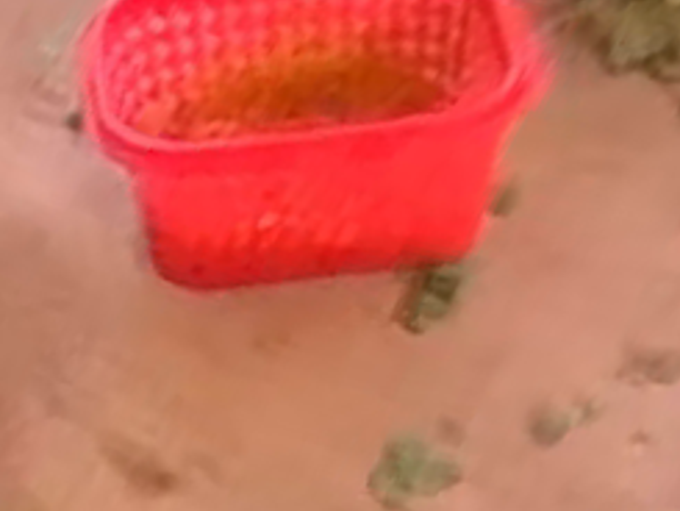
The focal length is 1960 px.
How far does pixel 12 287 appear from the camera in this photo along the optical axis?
118.4 cm

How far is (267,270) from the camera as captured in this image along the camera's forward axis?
119.3 cm

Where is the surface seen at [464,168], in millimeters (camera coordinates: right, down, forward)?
(71, -50, 1142)

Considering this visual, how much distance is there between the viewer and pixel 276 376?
3.693 feet

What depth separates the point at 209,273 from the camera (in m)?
1.185

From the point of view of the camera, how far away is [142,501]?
1067mm

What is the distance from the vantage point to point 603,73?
1.320m

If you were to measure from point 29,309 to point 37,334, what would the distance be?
2.3 cm

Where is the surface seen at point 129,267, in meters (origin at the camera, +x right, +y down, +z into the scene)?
(-0.128, 0.007, 1.188)

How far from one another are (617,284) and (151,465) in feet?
0.989

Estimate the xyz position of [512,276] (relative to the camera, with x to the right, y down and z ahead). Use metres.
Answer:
(0.101, 0.013, 1.184)

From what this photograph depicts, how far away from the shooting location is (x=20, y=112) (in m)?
1.326

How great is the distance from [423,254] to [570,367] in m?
0.119

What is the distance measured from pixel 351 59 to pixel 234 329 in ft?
0.640

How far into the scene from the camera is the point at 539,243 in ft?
3.980

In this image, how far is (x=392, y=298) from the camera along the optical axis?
1161 mm
